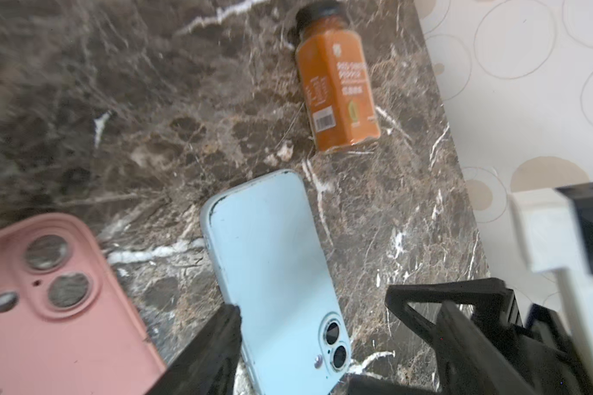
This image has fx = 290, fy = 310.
**Question:** Am I supposed to move up or down in my camera frame to point at the orange spice bottle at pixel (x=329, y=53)? Reply in plain English.
**Answer:** To be aimed dead at the orange spice bottle, I should move in my camera view up.

**Question:** in gripper frame, up/down to the pink phone case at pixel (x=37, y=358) (cm)? Reply in plain English.
**Answer:** The tool-frame vertical offset from the gripper line to the pink phone case comes out to 3.2 centimetres down.

**Question:** gripper to the pink phone case: go left or go right? Reply in plain English.
**Answer:** To center on the pink phone case, the arm must translate left.

**Question:** Exercise: find the lateral displacement from the fingertips to the orange spice bottle. In cm, please. Reply in plain English.
**Answer:** The arm's lateral step to align the jaws with the orange spice bottle is 0.2 centimetres to the left.

**Question:** The orange spice bottle — how far ahead of the fingertips along the approach axis (cm)? Reply in plain English.
**Answer:** Along where the gripper points, the separation between its tips and the orange spice bottle is 16.1 centimetres.

